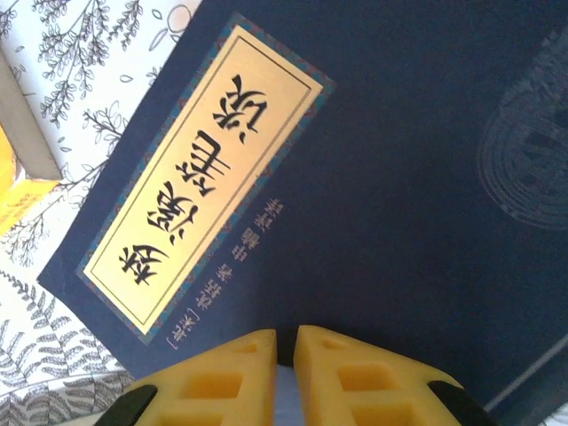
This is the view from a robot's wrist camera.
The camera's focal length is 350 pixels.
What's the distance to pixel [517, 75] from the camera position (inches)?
About 2.8in.
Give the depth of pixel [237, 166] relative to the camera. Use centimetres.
About 9.3cm.
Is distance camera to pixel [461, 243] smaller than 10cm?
Yep.
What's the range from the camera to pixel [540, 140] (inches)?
About 2.8in.
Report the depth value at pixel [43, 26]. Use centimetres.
About 13.3cm.
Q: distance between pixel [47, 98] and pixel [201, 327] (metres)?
About 0.109m.
